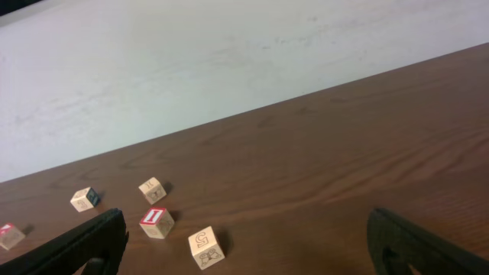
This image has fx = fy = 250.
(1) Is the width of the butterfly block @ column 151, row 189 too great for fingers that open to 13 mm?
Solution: Yes
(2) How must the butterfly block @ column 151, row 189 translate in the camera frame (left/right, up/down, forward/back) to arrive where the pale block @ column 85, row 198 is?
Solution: Left: 137 mm, down: 27 mm, forward: 43 mm
